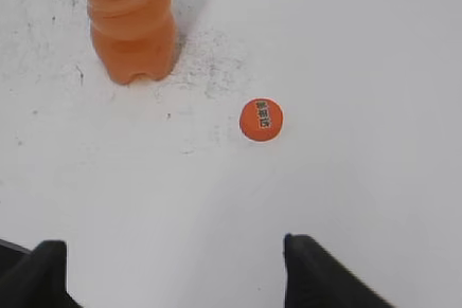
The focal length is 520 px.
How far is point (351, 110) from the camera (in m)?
0.368
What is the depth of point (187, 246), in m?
0.320
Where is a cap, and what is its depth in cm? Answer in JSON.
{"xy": [261, 118], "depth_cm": 35.0}
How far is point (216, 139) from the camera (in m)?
0.357
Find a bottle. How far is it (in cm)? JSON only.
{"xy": [128, 10], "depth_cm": 31.1}
